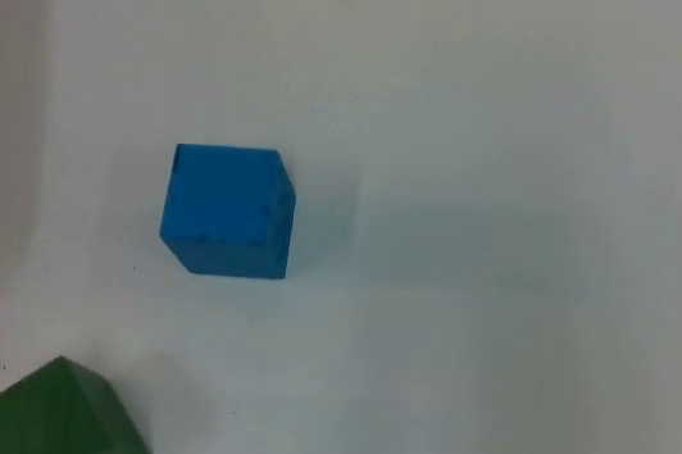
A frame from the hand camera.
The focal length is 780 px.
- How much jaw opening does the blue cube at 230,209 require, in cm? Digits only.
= 6.5
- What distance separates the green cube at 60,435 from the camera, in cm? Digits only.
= 34.2
